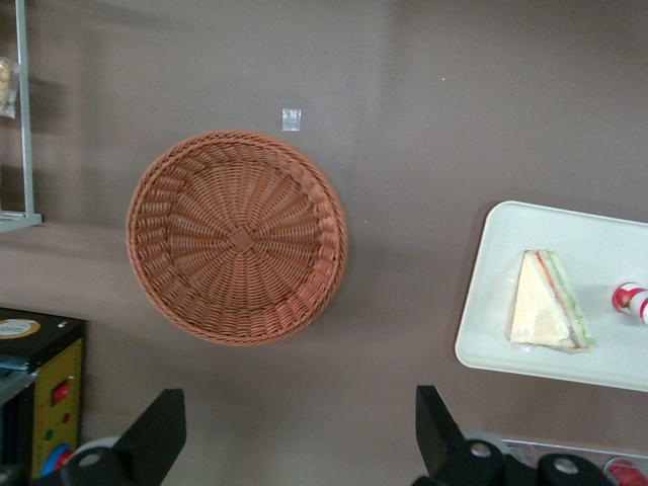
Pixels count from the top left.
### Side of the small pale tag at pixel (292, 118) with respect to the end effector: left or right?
Left

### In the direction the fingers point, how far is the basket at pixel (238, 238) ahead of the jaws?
16.0 inches

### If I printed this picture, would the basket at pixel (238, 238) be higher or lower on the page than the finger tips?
Higher

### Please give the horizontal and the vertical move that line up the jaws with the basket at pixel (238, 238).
Left 4.4 inches, up 0.0 inches

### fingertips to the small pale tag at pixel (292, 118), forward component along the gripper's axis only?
16.3 inches

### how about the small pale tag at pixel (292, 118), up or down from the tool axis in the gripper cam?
Up

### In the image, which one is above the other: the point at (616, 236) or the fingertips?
The point at (616, 236)

